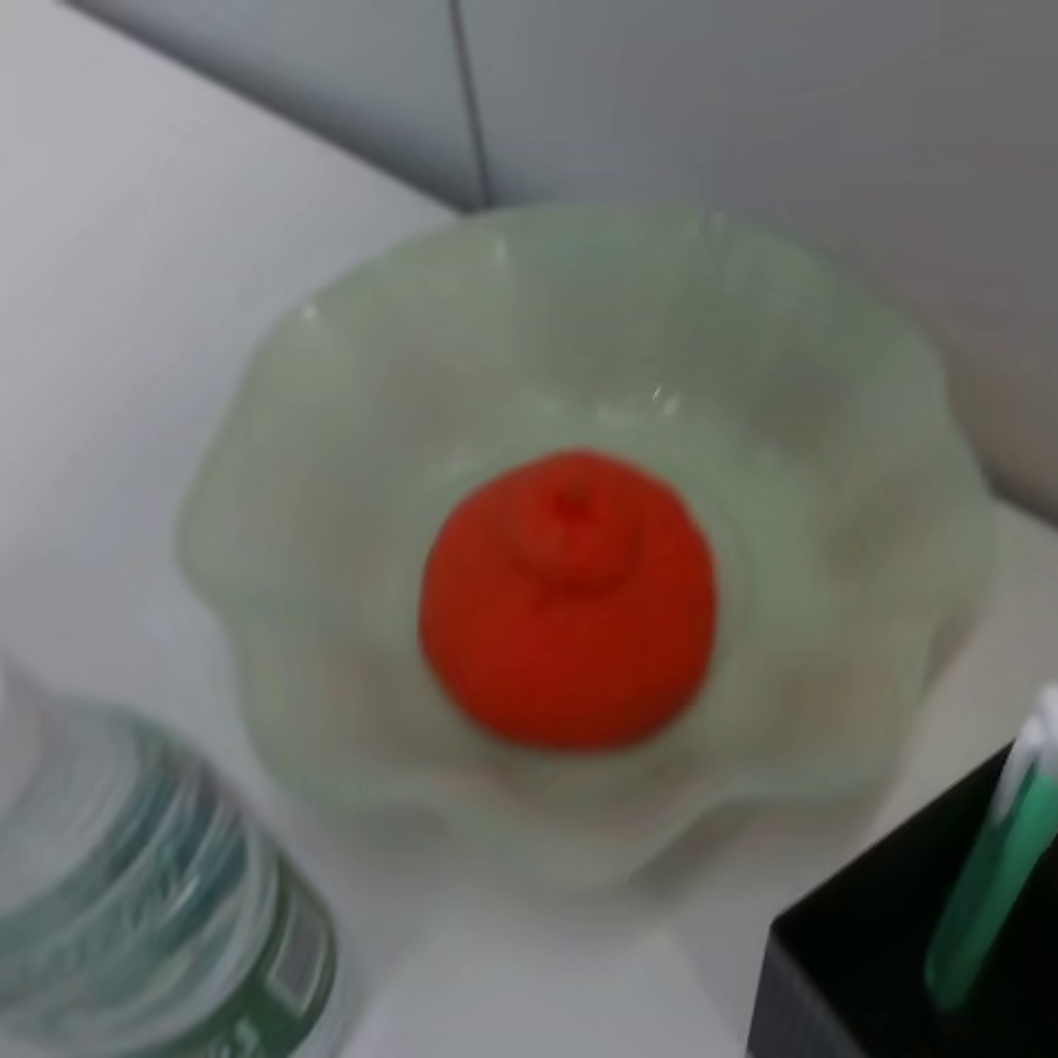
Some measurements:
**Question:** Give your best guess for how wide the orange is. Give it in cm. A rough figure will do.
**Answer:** 8 centimeters

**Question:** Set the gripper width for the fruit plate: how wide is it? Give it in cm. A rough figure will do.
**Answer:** 20 centimeters

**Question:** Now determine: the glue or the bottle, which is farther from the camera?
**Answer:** The glue

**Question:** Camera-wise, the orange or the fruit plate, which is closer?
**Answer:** The orange

